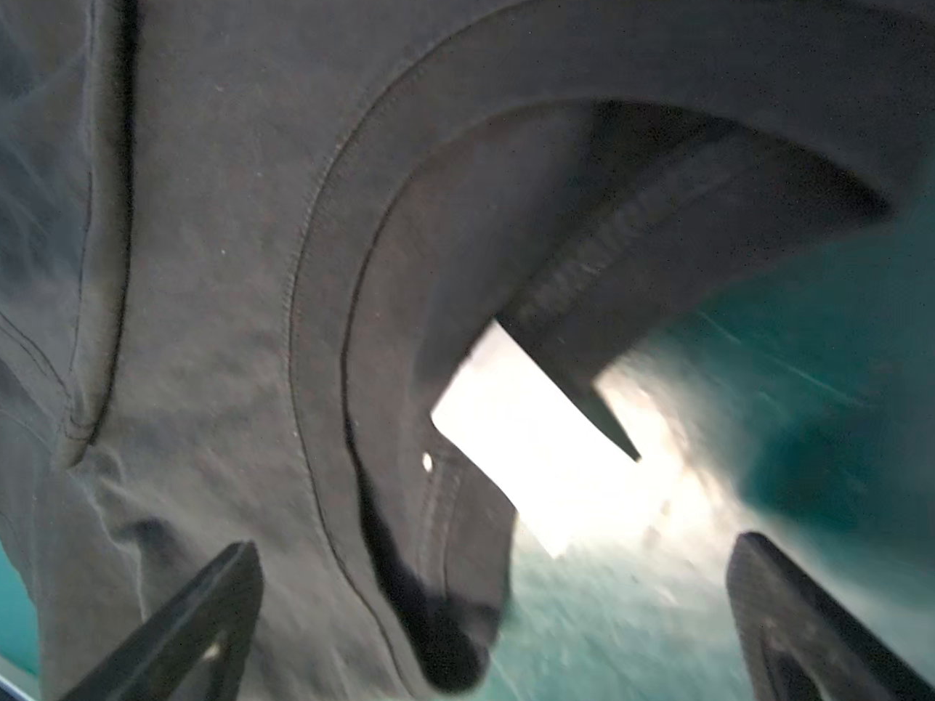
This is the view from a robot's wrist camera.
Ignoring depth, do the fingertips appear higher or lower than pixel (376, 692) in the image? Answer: higher
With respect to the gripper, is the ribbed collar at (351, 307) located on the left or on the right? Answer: left
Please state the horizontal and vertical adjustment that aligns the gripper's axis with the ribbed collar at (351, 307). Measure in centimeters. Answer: left by 3.4, then up by 2.2
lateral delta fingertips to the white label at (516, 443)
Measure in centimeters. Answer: right by 1.3
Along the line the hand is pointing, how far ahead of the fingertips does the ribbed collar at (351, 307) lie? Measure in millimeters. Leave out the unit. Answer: 67
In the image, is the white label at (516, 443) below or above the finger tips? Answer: above
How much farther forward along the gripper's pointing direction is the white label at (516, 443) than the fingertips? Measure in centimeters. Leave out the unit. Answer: 3.7
